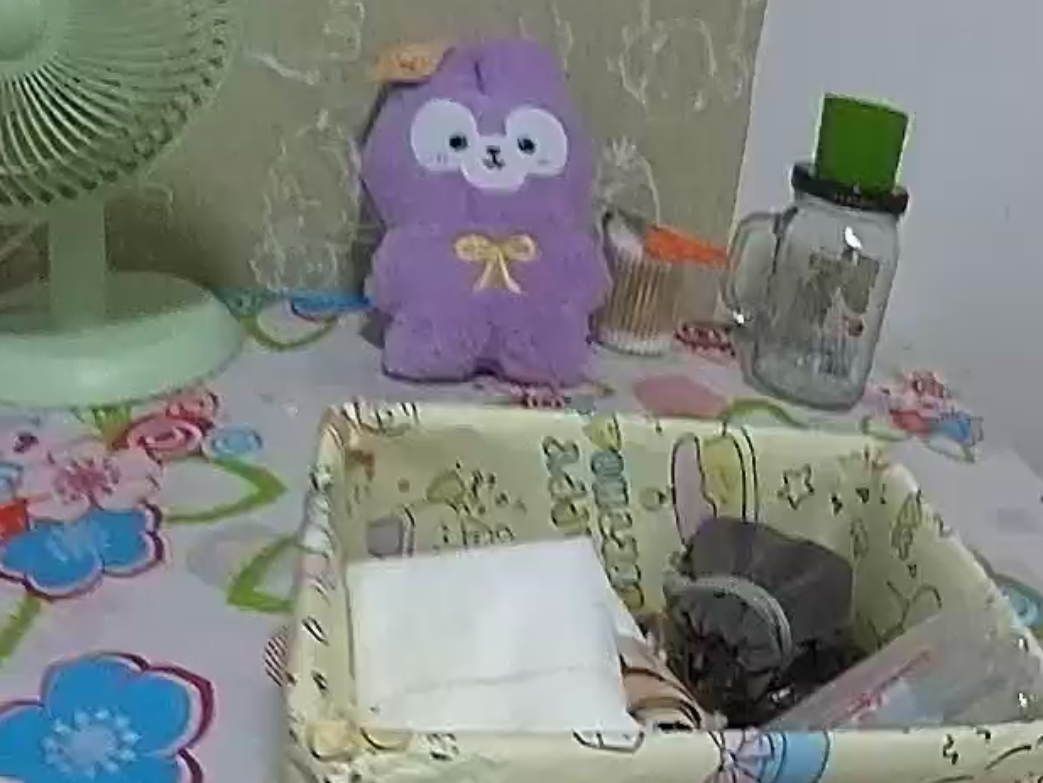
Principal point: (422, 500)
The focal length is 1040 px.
> Report the vector from the camera to the purple plush toy as three numbers in cm, with axes x forward, y left, z up.
(55.7, -2.8, 15.2)
